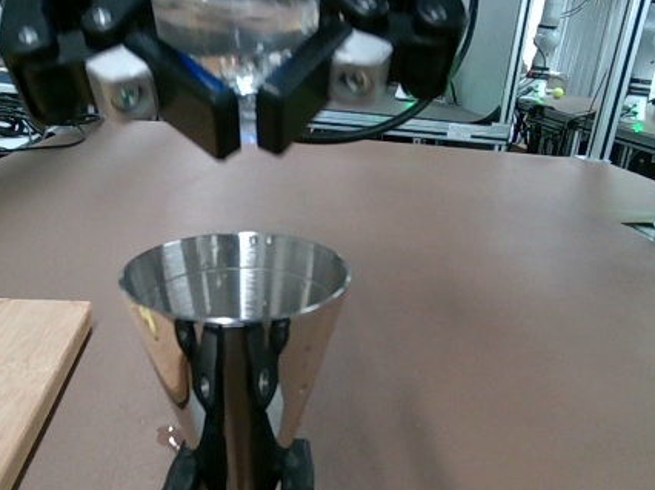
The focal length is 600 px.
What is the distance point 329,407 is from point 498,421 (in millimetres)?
103

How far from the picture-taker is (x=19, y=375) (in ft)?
1.039

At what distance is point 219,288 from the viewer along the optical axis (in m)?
0.141

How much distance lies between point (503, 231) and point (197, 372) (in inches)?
28.41

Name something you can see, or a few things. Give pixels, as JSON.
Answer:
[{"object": "steel jigger", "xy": [234, 320]}]

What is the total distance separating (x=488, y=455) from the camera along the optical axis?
1.098 ft

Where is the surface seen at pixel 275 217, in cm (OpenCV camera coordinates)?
(-6.4, -3.4, 73.5)

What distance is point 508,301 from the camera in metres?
0.556

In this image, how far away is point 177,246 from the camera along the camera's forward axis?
0.457ft

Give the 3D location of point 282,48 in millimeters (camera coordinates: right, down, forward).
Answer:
(-15, -65, 197)

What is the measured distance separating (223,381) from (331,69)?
12.6cm

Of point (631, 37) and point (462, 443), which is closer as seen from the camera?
point (462, 443)

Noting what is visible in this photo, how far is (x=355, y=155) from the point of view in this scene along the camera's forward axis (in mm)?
1233

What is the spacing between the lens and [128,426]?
0.318m

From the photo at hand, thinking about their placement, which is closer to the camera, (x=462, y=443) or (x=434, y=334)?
(x=462, y=443)

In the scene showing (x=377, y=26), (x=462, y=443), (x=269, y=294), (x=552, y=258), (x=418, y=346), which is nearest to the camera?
(x=269, y=294)

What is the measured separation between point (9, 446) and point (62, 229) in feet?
1.252

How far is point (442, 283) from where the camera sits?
58.0 cm
